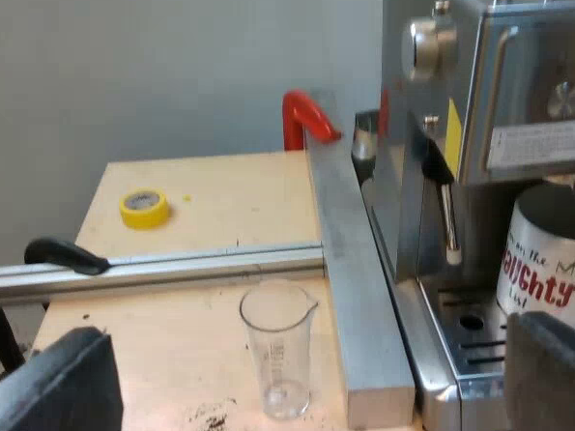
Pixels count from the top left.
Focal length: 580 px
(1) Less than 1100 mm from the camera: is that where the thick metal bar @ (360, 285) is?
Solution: yep
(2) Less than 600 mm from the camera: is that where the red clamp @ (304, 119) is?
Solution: nope
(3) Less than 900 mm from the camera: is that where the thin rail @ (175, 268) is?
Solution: yep
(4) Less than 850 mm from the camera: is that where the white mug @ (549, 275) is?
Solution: yep
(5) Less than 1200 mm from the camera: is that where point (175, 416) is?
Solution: yep
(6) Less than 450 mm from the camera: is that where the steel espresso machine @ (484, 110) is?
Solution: yep
